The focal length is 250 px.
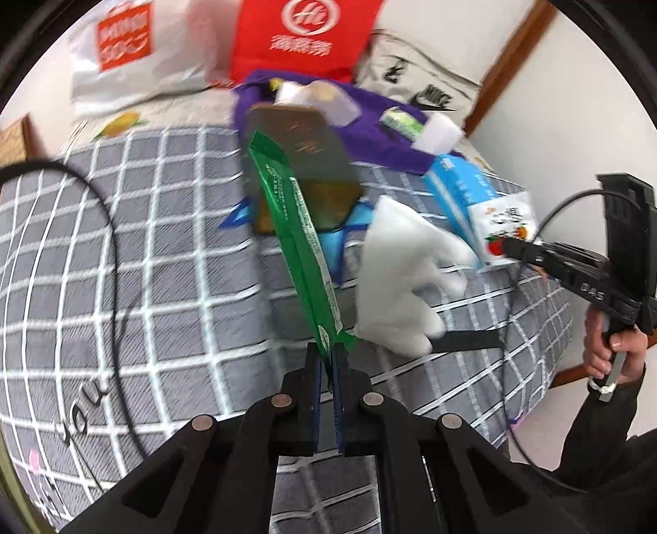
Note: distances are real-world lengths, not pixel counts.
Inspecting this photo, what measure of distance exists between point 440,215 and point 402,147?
0.102 m

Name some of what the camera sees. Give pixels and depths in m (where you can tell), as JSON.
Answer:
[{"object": "white glove", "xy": [400, 284], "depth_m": 0.157}, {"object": "green flat packet", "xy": [294, 234]}]

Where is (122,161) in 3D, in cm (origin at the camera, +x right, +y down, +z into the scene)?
(-20.9, -11.4, 17.9)

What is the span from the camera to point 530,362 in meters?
0.223

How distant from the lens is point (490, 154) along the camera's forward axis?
65.3 centimetres

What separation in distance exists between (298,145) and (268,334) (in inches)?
5.44

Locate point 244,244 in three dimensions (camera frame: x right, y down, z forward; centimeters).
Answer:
(-6.3, -1.7, 18.3)

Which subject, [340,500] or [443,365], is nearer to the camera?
[340,500]

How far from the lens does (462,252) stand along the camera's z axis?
0.159 meters

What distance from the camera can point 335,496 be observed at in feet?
0.377

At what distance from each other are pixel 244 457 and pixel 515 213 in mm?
255

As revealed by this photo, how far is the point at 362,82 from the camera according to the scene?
0.411 meters

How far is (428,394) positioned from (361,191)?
0.170 m

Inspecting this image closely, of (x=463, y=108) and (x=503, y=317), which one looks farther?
(x=463, y=108)

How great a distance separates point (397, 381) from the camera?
0.174 m

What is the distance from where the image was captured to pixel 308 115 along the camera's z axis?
8.28 inches

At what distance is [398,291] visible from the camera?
0.158 metres

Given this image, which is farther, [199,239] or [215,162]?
[215,162]
